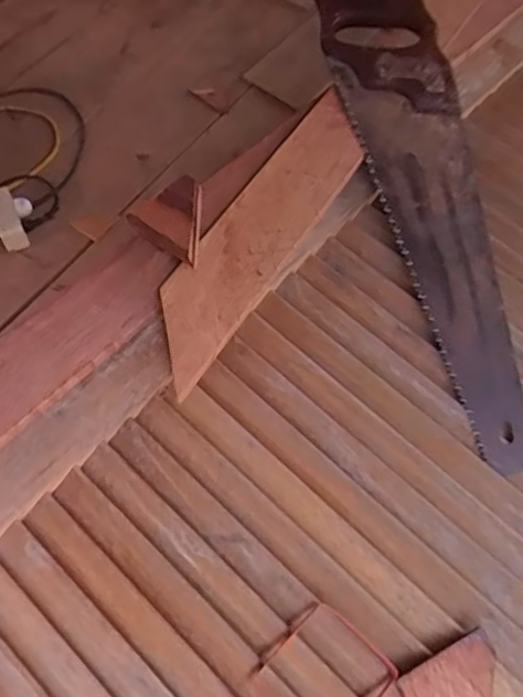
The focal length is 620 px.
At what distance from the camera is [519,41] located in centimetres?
59.8

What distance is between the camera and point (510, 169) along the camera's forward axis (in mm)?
557

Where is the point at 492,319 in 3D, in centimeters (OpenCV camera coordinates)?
(17.9, -2.3, 48.0)

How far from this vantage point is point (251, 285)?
47.6 centimetres

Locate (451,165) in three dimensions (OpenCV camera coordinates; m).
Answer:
(0.156, -0.150, 0.507)

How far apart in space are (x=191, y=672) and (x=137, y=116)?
45.95 inches

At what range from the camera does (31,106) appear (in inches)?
50.18

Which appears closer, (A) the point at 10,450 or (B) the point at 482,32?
(A) the point at 10,450

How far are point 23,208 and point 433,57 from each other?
0.82m

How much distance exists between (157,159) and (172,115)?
121 millimetres

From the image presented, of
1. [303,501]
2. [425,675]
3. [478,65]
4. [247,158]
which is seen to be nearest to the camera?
[425,675]

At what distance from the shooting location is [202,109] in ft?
4.19

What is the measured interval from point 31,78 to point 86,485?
3.884 feet

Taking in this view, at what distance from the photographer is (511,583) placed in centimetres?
41.0

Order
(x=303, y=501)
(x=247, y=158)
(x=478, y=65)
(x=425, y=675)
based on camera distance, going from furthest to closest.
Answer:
(x=478, y=65) > (x=247, y=158) > (x=303, y=501) > (x=425, y=675)

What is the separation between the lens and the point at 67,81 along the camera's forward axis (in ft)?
4.41

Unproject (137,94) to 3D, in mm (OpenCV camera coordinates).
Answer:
(-266, -545, 1335)

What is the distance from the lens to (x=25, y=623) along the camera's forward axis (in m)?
0.40

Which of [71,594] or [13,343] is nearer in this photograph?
[71,594]

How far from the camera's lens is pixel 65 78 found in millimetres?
1350

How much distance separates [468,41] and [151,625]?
21.93 inches

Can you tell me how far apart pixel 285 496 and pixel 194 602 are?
9.1 centimetres

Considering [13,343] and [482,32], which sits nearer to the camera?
[13,343]
